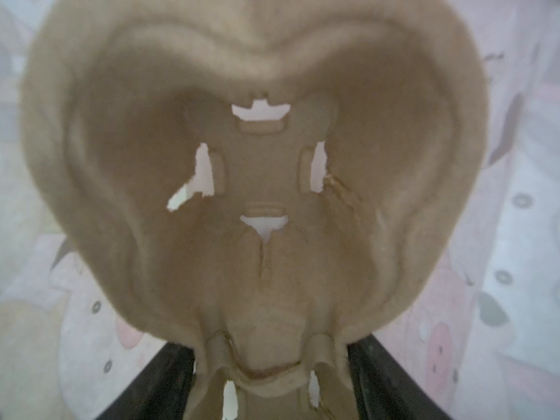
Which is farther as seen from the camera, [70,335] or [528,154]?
[70,335]

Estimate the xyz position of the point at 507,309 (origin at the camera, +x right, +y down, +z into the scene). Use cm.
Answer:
(12.1, 5.0, 13.3)

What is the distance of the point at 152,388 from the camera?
6.4cm

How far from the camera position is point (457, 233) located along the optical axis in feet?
0.406

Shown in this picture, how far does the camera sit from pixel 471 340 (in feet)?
0.455

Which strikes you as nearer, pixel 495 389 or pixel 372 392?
pixel 372 392

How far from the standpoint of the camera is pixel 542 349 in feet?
0.456

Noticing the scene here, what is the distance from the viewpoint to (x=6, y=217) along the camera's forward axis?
0.127 meters

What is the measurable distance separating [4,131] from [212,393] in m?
0.160

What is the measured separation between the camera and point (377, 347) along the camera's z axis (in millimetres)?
80

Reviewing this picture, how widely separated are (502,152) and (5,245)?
0.885 ft

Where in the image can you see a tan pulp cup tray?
[265,163]

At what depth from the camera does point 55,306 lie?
0.462ft

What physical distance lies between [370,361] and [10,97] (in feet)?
0.639

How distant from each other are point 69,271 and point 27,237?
3.0 cm

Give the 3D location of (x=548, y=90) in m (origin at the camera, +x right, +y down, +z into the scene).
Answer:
(0.117, -0.049, 0.107)

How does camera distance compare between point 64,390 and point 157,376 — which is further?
point 64,390

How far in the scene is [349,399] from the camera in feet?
0.274
